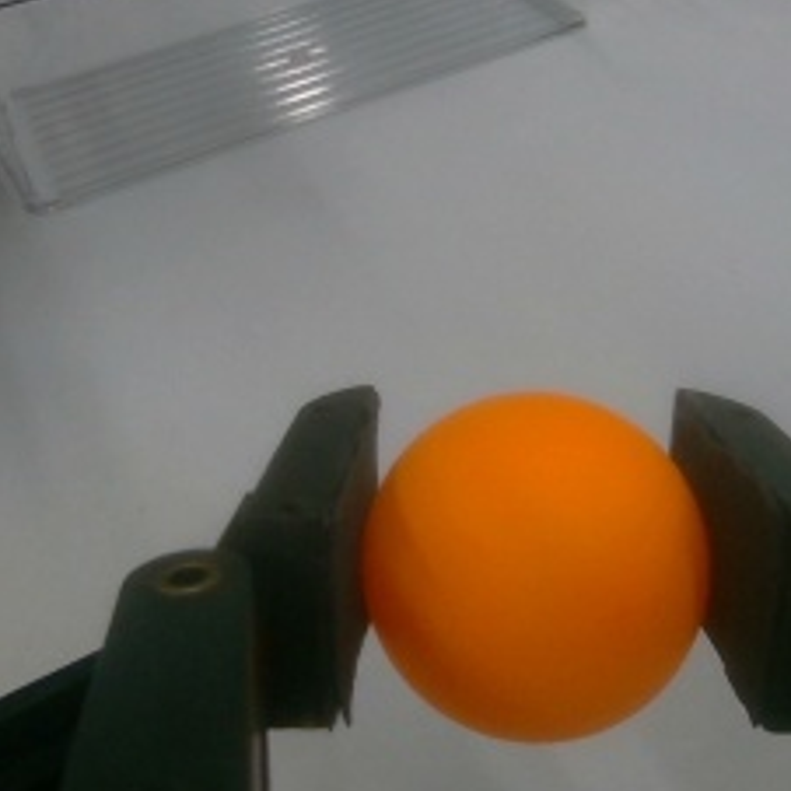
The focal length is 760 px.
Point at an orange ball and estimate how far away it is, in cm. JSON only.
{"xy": [533, 540], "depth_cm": 7.2}
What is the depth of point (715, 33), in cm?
34.1
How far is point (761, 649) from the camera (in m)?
0.071
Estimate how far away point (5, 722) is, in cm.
6.1
